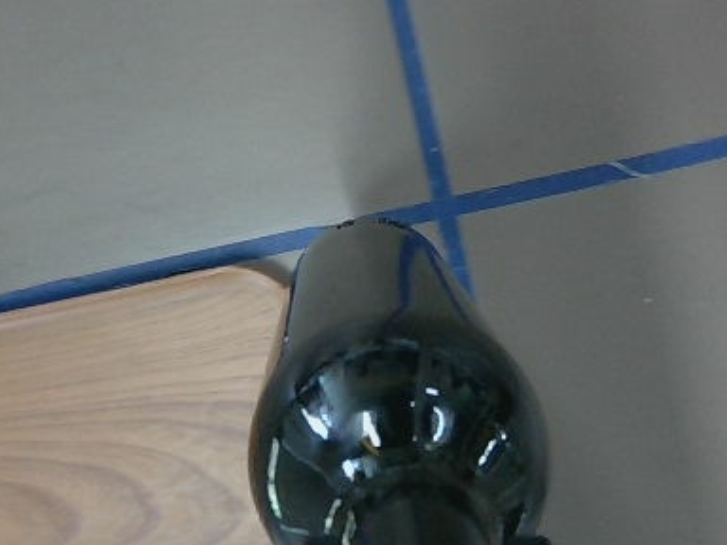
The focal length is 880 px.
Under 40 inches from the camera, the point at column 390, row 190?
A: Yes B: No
A
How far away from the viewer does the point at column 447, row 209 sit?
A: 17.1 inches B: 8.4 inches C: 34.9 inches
A
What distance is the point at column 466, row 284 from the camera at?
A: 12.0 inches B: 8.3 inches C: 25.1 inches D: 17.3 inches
D
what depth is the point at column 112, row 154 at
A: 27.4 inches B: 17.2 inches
B
